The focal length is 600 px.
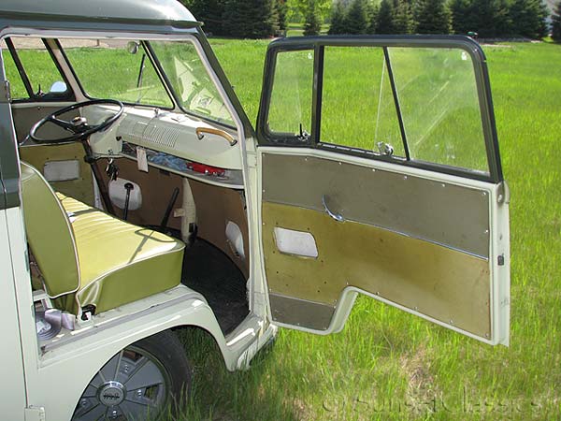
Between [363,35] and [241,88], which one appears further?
[241,88]

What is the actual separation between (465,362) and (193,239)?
1.80 metres

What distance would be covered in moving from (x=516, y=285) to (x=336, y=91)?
196 cm

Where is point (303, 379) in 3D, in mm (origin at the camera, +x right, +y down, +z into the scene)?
(114, 839, 2992)

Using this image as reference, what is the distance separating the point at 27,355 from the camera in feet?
6.88

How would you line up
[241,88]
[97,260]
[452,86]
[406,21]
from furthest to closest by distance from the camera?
1. [406,21]
2. [241,88]
3. [97,260]
4. [452,86]

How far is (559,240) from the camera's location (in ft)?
15.8

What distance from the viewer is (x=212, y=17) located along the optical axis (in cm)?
3928

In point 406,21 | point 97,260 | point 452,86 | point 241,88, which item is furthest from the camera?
point 406,21

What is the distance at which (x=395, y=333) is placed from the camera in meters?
3.48

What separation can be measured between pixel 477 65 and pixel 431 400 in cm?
168

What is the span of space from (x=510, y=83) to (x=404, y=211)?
51.6 ft

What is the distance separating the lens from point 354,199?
2.50 meters

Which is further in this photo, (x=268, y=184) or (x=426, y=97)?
(x=268, y=184)

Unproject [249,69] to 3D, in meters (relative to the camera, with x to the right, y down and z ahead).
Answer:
(-0.76, -3.43, 14.70)

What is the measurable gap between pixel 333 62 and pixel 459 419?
5.61ft

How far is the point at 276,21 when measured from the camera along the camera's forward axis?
39.9 meters

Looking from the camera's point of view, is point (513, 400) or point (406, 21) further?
point (406, 21)

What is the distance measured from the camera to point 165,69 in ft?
12.3

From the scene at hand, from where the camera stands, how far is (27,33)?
2.11 metres

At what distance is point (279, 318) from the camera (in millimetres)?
2924

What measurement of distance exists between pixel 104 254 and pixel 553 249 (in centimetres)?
351

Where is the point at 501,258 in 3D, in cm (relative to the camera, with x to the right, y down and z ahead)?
(80, 17, 219)
